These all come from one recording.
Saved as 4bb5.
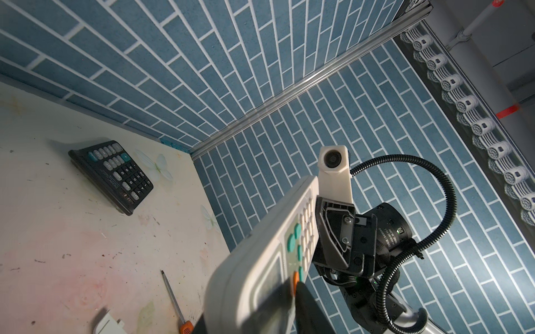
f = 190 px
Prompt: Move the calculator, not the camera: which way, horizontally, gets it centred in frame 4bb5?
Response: Right

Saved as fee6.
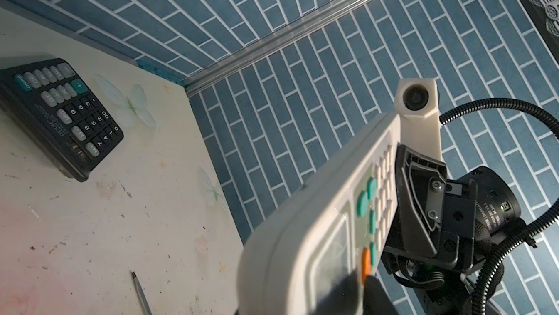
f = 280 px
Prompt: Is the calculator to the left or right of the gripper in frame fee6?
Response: Left

